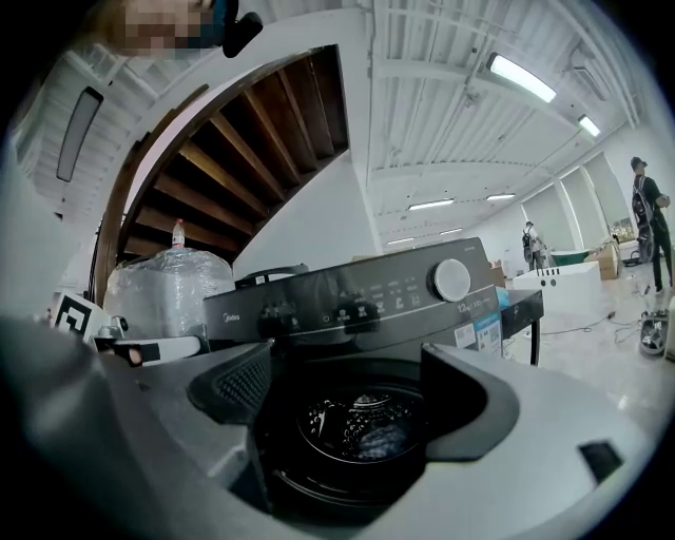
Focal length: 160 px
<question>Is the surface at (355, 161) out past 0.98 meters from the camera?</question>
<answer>Yes.</answer>
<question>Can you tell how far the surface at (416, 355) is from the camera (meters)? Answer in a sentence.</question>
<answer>The surface at (416, 355) appears at a camera distance of 0.21 meters.</answer>
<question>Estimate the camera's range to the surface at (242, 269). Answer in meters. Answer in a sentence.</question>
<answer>The distance from the camera to the surface at (242, 269) comes out to 1.73 meters.</answer>
